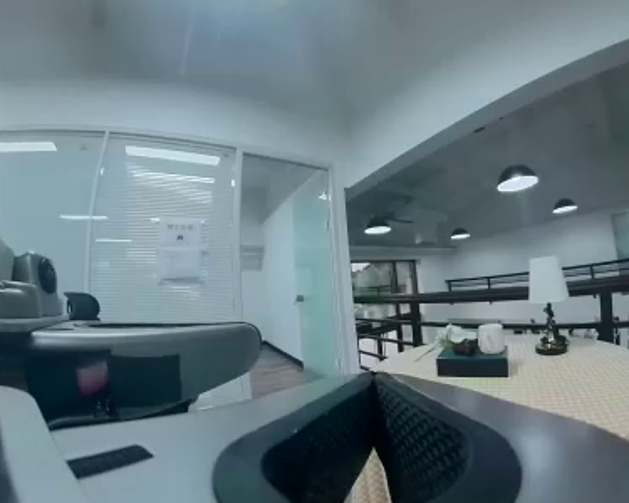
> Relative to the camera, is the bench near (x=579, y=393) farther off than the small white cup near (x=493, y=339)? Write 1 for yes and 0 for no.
0
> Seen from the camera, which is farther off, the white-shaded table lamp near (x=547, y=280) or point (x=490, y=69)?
Point (x=490, y=69).
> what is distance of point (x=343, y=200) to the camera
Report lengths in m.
2.548 meters.
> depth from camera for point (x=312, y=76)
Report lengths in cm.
241.0 centimeters.
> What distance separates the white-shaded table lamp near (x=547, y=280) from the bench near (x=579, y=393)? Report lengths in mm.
434 millimeters.
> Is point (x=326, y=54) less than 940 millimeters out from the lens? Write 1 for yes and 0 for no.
0
